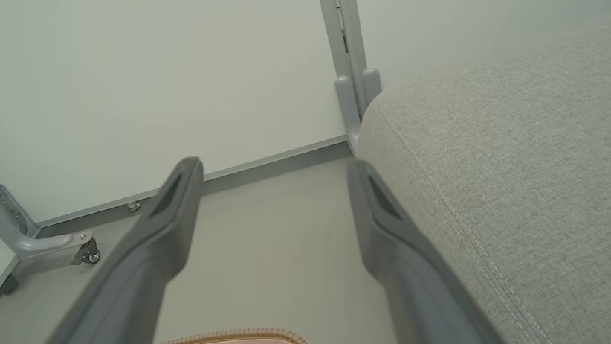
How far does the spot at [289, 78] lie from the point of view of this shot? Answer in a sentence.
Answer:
The spot at [289, 78] lies at roughly 85.1 cm from the camera.
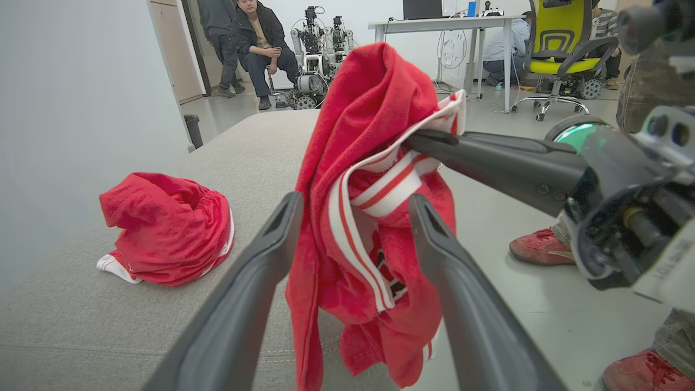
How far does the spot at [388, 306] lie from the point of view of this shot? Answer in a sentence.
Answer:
The spot at [388, 306] lies at roughly 13.2 cm from the camera.
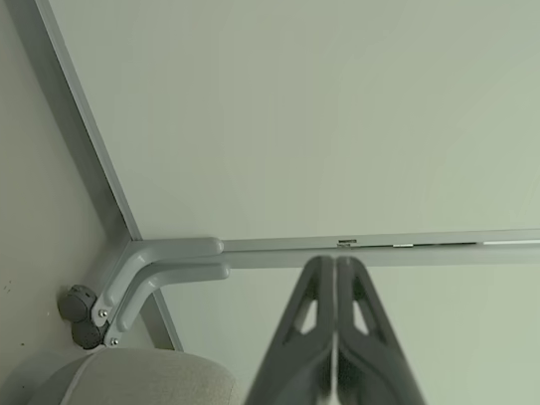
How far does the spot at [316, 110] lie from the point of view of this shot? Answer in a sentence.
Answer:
The spot at [316, 110] lies at roughly 77.8 cm from the camera.
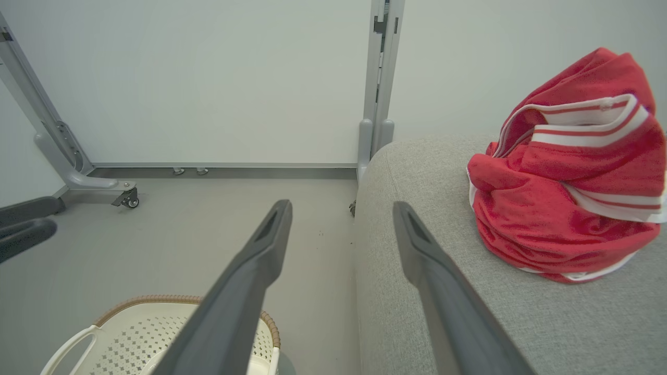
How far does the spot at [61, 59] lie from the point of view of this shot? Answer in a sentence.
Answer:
The spot at [61, 59] lies at roughly 65.7 cm from the camera.
